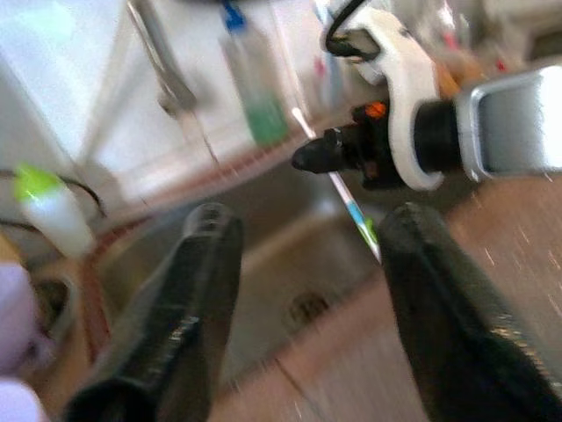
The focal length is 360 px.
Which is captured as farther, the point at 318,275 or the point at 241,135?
the point at 241,135

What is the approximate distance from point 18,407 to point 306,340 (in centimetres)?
14.5

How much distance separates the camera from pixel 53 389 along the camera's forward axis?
24.3 cm

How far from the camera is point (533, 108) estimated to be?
16.7 centimetres

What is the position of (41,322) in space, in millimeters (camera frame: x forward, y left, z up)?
(274, 187, -86)

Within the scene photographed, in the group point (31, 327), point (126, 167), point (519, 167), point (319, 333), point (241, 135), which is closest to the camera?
point (519, 167)

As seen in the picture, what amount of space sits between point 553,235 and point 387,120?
0.14 m

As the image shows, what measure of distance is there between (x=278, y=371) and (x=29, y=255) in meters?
0.41

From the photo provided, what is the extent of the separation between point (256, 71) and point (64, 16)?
0.846ft

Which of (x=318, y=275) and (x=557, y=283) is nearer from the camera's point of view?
(x=557, y=283)

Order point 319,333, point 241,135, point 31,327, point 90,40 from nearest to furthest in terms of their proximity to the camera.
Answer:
point 319,333
point 31,327
point 90,40
point 241,135

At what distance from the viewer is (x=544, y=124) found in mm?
165

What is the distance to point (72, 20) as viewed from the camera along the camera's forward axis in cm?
45.2

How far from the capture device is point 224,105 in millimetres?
584

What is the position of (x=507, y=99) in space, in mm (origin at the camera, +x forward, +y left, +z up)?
(174, -112, 55)

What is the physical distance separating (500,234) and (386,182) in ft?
0.29

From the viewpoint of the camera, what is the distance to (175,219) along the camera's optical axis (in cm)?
48.8

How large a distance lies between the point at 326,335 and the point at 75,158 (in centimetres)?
44.1

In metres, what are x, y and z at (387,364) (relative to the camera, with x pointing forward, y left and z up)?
(0.186, -0.056, -0.081)

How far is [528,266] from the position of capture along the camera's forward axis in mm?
214

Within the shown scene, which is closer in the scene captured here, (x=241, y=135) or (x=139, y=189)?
(x=139, y=189)

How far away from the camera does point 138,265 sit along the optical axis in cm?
46.0

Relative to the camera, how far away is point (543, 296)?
0.19 m
